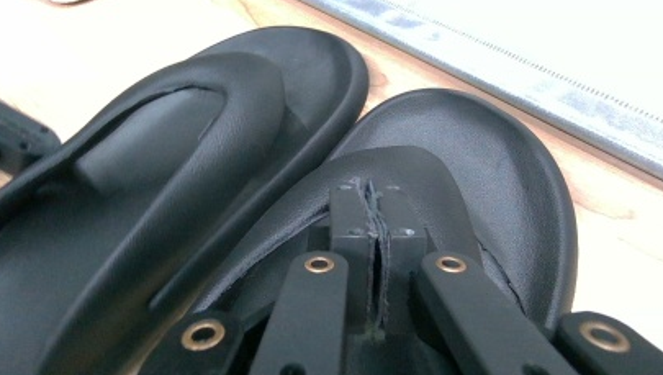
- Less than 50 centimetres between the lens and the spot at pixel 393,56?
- yes
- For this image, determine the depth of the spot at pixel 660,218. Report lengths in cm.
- about 15.0 centimetres
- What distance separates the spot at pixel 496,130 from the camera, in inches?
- about 6.7 inches
